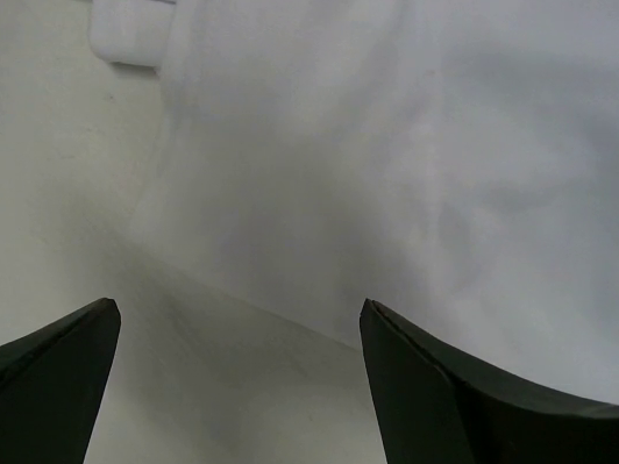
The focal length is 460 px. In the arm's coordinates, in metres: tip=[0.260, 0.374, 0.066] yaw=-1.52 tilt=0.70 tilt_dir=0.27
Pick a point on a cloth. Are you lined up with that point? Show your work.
Cloth: pixel (129, 27)
Where the gripper would land if it went straight down: (265, 274)
Error right in the picture ≈ -0.056 m
Error up in the picture ≈ 0.102 m
Picture right, in the arm's axes = (cos(yaw), sin(yaw)) = (cos(-1.52), sin(-1.52)) = (0.051, -0.999)
Picture up, in the arm's axes = (-sin(yaw), cos(yaw)) = (0.999, 0.051)
Move = error right × picture right + error up × picture up = -0.056 × (0.051, -0.999) + 0.102 × (0.999, 0.051) = (0.099, 0.061) m
Goal = tip + move = (0.260, 0.374) + (0.099, 0.061) = (0.359, 0.435) m
Distance to move = √(0.099² + 0.061²) = 0.116 m
Lined up (within 0.02 m)? 0.116 ≥ 0.02, so no
